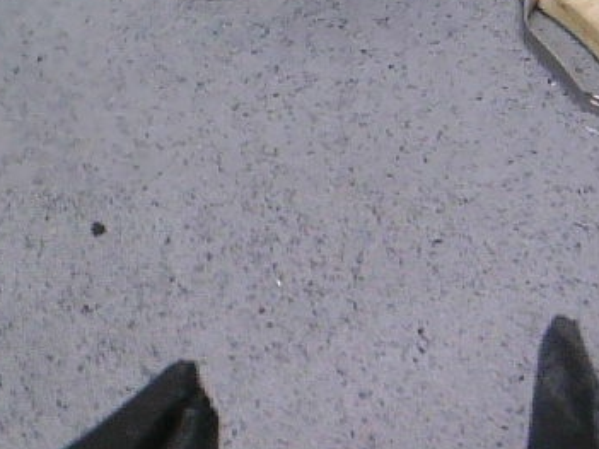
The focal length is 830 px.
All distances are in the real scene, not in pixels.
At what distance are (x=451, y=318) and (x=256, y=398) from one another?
0.07 meters

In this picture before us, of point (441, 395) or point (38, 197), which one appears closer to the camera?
point (441, 395)

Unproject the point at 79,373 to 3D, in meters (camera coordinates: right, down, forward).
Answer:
(-0.079, 0.054, 0.314)

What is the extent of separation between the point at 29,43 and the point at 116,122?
0.08 metres

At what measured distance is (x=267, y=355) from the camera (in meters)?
0.30

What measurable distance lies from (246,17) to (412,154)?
0.425 ft

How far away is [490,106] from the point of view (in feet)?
1.20

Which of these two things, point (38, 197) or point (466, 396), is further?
point (38, 197)

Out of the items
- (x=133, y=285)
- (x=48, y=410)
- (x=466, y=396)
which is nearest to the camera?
(x=466, y=396)

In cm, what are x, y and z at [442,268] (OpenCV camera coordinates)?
(5.5, 1.7, 31.5)

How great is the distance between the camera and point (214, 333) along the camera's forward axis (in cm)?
31.5

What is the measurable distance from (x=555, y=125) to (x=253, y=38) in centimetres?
15.7

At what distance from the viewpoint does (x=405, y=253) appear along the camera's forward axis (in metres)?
0.32

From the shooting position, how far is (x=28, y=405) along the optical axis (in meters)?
0.31

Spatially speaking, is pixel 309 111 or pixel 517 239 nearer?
pixel 517 239

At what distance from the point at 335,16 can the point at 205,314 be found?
0.586ft

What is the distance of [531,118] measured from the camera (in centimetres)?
35.6

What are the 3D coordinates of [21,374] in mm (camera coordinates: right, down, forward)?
(-100, 55, 318)

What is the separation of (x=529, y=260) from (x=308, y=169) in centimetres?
10.3

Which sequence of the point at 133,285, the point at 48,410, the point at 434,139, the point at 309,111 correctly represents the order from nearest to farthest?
the point at 48,410
the point at 133,285
the point at 434,139
the point at 309,111

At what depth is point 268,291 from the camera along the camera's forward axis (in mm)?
323

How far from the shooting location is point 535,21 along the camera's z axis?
1.275 ft

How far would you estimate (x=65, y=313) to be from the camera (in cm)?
33.2
